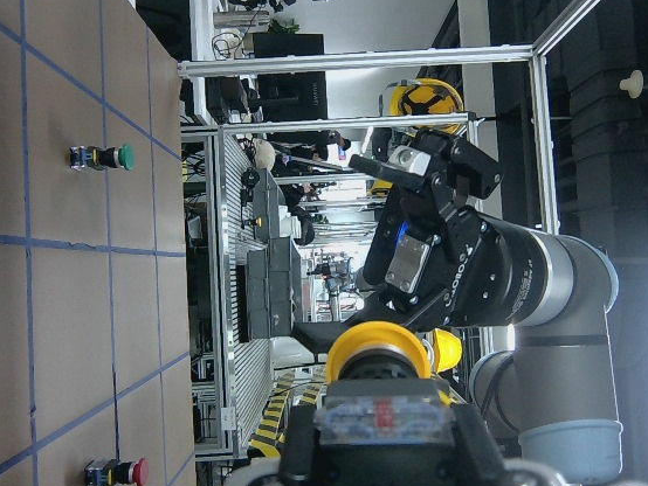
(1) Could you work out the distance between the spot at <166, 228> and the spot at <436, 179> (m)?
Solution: approximately 1.019 meters
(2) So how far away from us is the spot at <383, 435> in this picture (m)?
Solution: approximately 0.132 meters
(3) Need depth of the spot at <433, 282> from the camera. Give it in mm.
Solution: approximately 288 millimeters
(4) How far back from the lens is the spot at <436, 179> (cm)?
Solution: approximately 26.2 centimeters
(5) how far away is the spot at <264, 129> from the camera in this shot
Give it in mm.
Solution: approximately 1832 millimeters
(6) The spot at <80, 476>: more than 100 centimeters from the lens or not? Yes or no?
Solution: no
